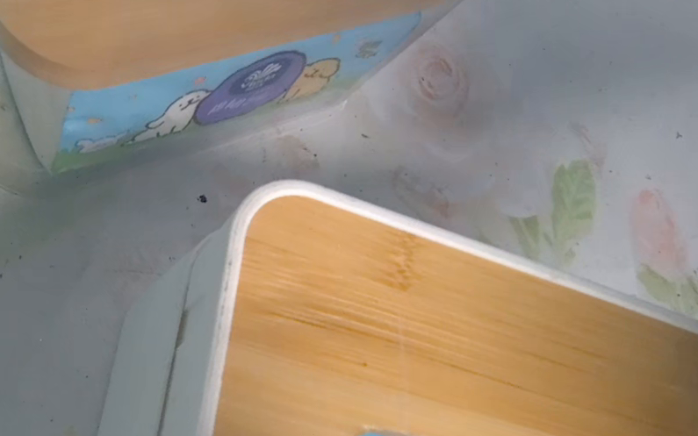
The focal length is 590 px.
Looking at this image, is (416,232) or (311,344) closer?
(311,344)

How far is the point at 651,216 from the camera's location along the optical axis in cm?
38.9

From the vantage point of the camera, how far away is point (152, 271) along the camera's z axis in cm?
19.9

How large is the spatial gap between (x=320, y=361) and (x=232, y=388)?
20mm

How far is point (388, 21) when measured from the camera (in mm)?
200

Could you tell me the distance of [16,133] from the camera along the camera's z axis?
0.599ft

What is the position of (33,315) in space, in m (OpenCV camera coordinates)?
(-0.100, 0.029, 0.169)

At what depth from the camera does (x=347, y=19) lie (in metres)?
0.181

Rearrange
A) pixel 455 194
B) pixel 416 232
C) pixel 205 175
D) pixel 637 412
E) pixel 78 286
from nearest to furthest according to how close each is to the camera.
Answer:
pixel 416 232 < pixel 637 412 < pixel 78 286 < pixel 205 175 < pixel 455 194

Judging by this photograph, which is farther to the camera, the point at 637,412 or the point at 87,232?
the point at 87,232

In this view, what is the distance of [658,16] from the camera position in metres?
0.466

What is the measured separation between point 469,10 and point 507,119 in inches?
2.32

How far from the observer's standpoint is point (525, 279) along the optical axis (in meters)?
0.150

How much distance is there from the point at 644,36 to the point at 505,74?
14.1 centimetres

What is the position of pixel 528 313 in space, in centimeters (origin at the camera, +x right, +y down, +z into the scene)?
(3.7, 2.1, 14.9)

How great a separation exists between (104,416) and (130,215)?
6.7 cm

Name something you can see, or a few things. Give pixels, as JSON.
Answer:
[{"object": "tissue box", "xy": [127, 422]}]

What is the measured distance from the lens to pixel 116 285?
18.9 centimetres
